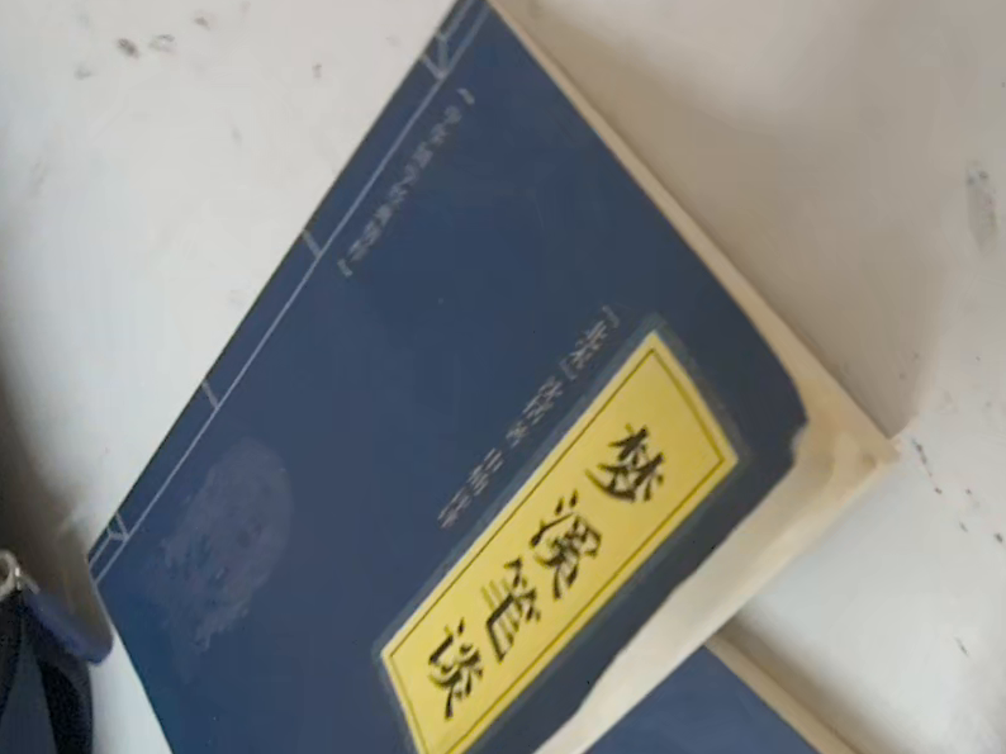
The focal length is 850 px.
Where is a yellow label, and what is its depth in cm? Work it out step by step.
Pixel: (637, 461)
Edge pixels: (494, 514), (596, 610)
Span in the image = sqrt((596 - 494)**2 + (610 - 514)**2) = 140 px
Physical span ~ 2.9 cm
Distance = focal length * physical span / span in the image = 850 * 2.9 / 140 = 17.6 cm
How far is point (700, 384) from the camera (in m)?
0.163
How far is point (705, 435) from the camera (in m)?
0.161
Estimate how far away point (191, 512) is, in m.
0.231
